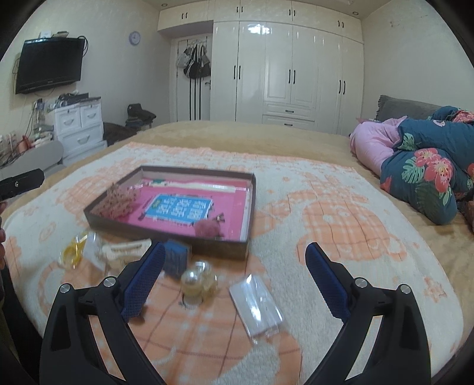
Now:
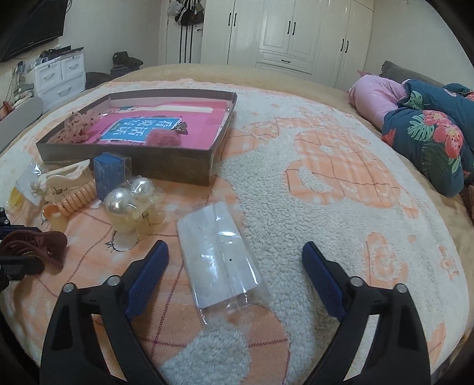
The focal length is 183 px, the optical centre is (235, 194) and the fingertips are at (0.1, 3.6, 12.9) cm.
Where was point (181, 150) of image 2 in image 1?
[226, 242]
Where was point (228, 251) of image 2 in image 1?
[265, 304]
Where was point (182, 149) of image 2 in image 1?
[228, 241]
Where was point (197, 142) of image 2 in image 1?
[230, 226]
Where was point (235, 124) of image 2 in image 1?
[256, 204]
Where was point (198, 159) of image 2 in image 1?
[238, 246]
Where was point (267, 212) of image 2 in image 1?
[285, 278]
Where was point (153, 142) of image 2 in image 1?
[201, 231]
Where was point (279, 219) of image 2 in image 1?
[292, 281]
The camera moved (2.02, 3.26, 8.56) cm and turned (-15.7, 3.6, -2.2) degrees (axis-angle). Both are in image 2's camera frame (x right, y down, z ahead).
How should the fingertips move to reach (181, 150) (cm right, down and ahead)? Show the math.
Match in image 1: (226, 242)
Lens distortion: too large to triangulate
Depth by eye ≈ 14.6 cm
Right of the camera ≈ -4.6 cm
Down from the camera ≈ -3.7 cm
Offset = (right, down, depth) - fingertips = (-4.6, -3.7, 14.6) - (0.1, 3.6, 12.9) = (-4.7, -7.3, 1.7) cm
Between the fingers? no
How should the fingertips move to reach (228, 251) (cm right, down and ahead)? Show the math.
Match in image 1: (265, 304)
Lens distortion: too large to triangulate
Depth by eye ≈ 10.6 cm
Right of the camera = (x - centre x) · depth / focal length = (228 - 235) · 10.6 / 183 = -0.4 cm
Down from the camera = (y - centre y) · depth / focal length = (251 - 194) · 10.6 / 183 = 3.3 cm
Offset = (right, down, depth) - fingertips = (-0.4, 3.3, 10.6) - (0.1, 3.6, 12.9) = (-0.5, -0.3, -2.3) cm
Between the fingers? yes
